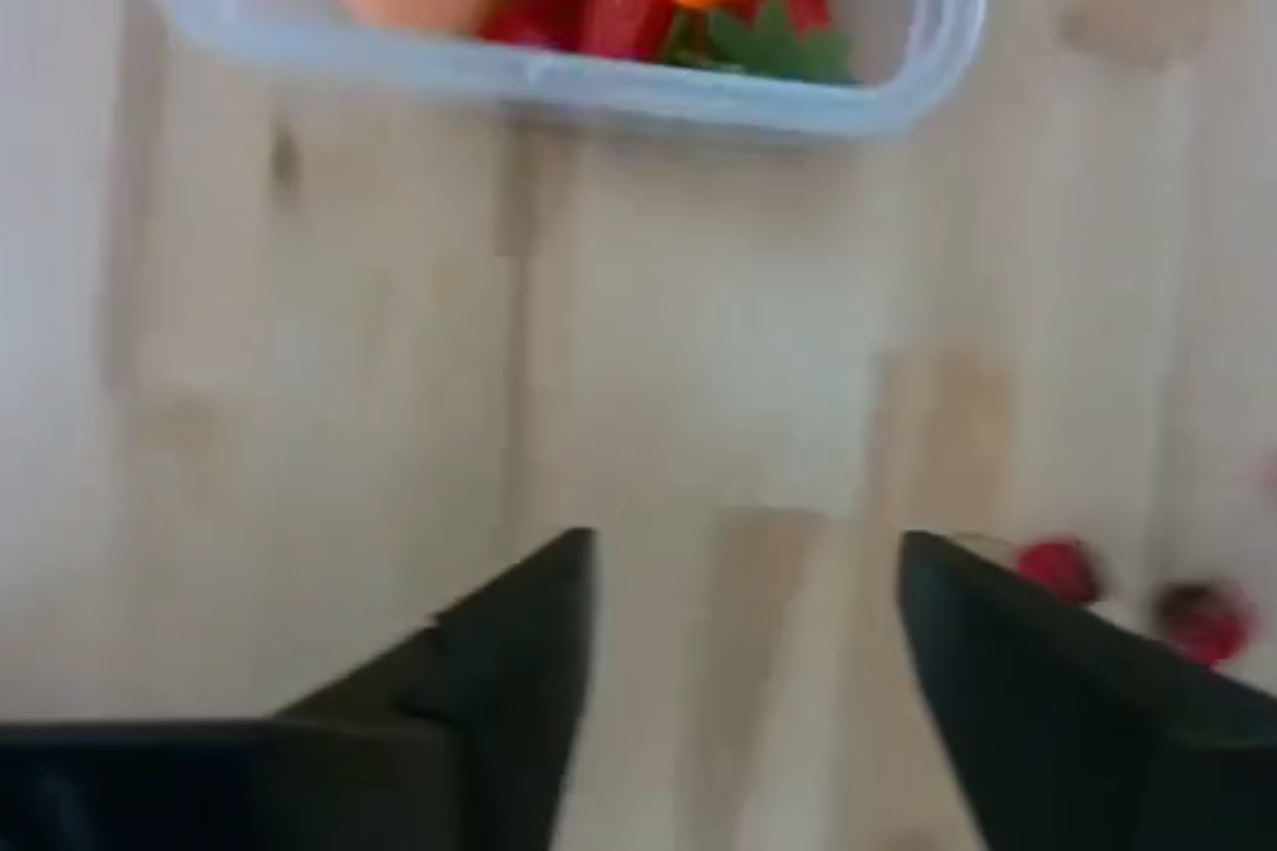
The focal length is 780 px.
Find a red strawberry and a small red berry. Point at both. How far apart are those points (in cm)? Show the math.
Red strawberry: at (616, 27), depth ≈ 20.5 cm
Small red berry: at (1052, 562), depth ≈ 23.5 cm
Offset in the image plane ≈ 19.7 cm
Depth offset = 23.5 - 20.5 = 3.0 cm
Total distance = √(offset in the image plane² + depth offset²) = √(19.7² + 3.0²) = 19.9 cm
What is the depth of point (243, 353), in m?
0.219
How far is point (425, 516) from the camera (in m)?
0.223
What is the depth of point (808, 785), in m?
0.246
